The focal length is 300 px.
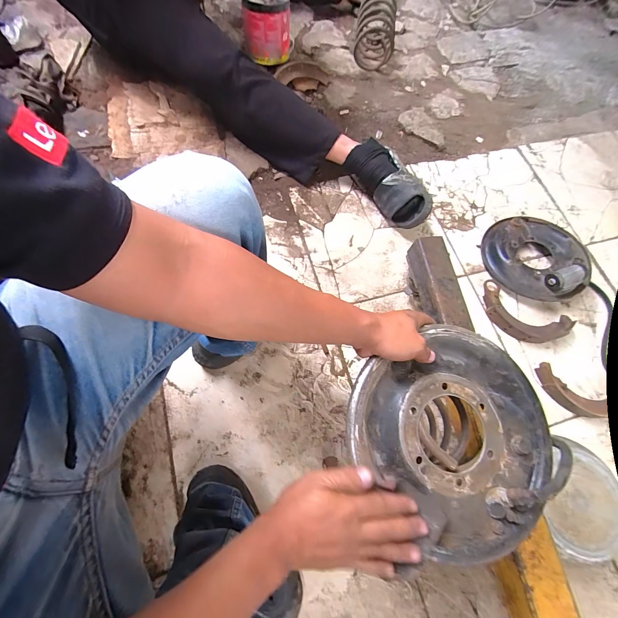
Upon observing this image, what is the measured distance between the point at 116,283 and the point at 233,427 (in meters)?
0.505

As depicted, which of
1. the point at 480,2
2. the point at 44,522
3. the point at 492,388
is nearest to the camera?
the point at 44,522

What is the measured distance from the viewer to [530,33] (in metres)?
1.150

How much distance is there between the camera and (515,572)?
454mm

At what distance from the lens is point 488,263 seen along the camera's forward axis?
2.657 feet

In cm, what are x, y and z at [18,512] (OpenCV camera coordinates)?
(-24.8, 17.3, 25.5)

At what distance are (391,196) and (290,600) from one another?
86.7cm

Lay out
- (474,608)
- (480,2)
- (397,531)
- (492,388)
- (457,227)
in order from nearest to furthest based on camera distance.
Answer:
(397,531), (492,388), (474,608), (457,227), (480,2)

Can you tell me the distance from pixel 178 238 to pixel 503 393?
1.464ft

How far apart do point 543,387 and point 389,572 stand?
0.612 metres

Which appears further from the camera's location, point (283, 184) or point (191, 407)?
point (283, 184)

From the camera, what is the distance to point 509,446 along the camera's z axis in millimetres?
384

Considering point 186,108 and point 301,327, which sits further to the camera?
point 186,108

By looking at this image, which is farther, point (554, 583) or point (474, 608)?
point (474, 608)

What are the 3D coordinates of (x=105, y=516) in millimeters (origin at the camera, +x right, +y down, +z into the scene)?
(-202, 206, 297)

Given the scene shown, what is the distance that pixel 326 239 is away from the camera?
0.822 metres

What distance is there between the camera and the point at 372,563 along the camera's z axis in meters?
0.315

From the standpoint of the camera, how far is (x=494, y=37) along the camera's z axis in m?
1.159

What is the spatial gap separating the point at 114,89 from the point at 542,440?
1.319 meters

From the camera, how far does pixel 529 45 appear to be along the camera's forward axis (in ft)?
3.749

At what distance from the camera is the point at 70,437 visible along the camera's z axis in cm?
27.2

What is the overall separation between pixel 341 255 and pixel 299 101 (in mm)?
396

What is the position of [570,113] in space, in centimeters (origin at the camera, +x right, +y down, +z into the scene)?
(89.2, -66.7, 102.1)
